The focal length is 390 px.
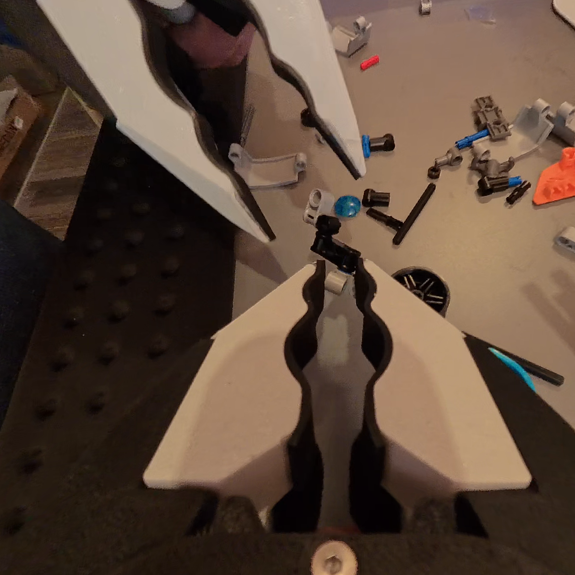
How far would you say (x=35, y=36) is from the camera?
0.14 meters

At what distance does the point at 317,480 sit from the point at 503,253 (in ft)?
0.48

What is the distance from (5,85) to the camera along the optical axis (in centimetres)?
231.1

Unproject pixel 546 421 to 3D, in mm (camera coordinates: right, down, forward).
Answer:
(50, 26, 66)

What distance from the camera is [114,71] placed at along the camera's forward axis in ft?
0.46

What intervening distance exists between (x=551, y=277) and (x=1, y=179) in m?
2.56

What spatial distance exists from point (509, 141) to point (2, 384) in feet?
1.00

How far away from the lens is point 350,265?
14.6cm

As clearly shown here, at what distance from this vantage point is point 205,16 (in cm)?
17.7

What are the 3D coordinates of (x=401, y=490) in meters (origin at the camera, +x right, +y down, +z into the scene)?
(0.022, 0.038, 0.068)

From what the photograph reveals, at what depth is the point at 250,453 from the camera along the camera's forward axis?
0.222 ft

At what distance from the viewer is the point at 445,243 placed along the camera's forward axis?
202 mm

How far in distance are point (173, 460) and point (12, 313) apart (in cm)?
19.2

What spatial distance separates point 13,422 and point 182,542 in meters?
0.17

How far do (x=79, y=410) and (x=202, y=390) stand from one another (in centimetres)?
12.5

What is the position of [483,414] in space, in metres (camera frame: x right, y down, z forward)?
(0.039, 0.025, 0.069)

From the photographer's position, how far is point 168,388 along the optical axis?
3.28 inches

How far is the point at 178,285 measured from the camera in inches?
7.96
